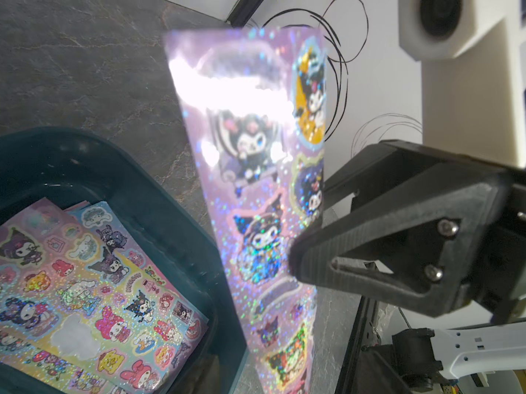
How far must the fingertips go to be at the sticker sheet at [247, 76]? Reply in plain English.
Around 9.2 centimeters to the sticker sheet at [247, 76].
